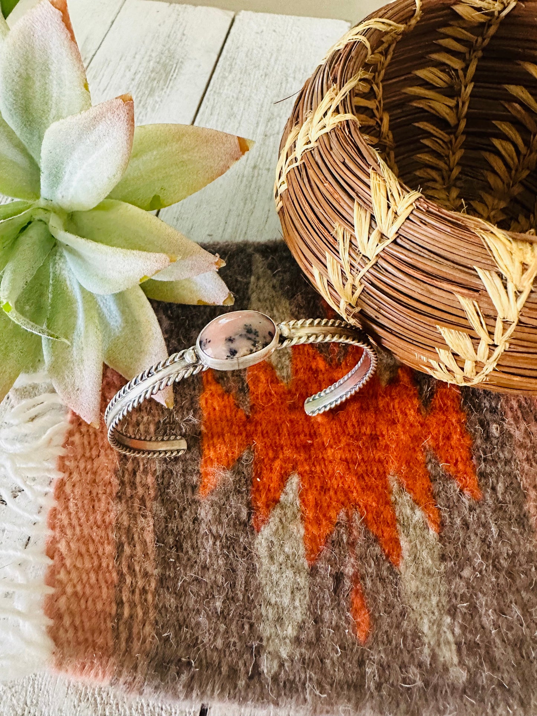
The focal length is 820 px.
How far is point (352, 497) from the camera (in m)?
0.208
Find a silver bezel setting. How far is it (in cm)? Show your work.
Pixel: (243, 359)
Edges: (199, 359), (279, 339)
Apparent size = √((279 - 199)² + (359 - 339)²) = 82 px
Physical size ≈ 1.8 cm
Distance from the camera = focal length × physical size / apparent size = 820 × 1.8 / 82 = 18.0 cm
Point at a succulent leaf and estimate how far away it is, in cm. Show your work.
Pixel: (81, 338)
Edges: (59, 249), (87, 421)
Apparent size = √((87 - 59)² + (421 - 249)²) = 174 px
Physical size ≈ 4.1 cm
Distance from the camera = focal length × physical size / apparent size = 820 × 4.1 / 174 = 19.3 cm
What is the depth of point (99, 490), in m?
0.209
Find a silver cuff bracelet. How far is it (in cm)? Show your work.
Pixel: (235, 353)
Edges: (107, 410), (360, 330)
Apparent size = √((360 - 107)² + (410 - 330)²) = 265 px
Physical size ≈ 6.0 cm
Distance from the camera = focal length × physical size / apparent size = 820 × 6.0 / 265 = 18.6 cm
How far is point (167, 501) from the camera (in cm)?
20.8
